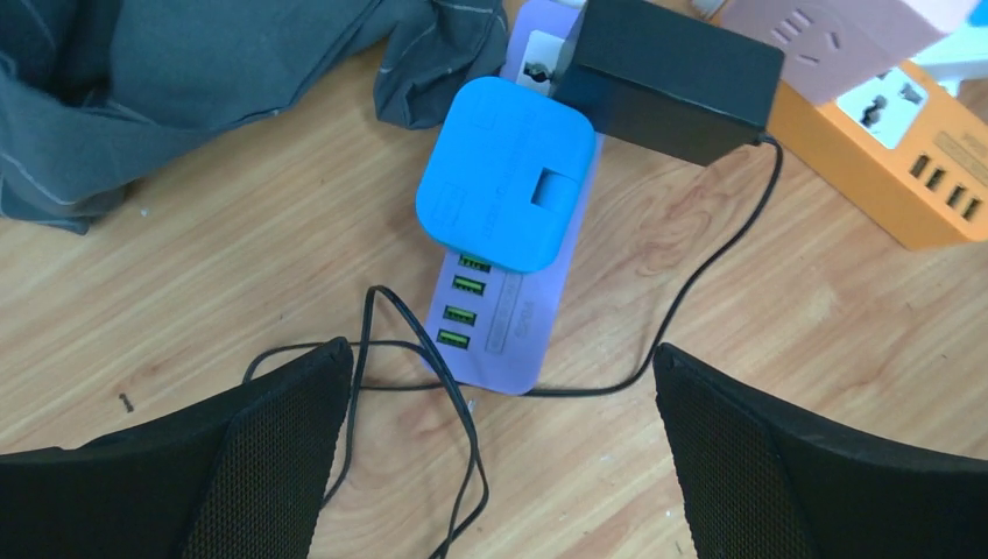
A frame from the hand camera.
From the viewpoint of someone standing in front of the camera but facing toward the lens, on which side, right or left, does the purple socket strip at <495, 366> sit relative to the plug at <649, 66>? Right.
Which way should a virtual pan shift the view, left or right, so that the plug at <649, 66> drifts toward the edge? Left.
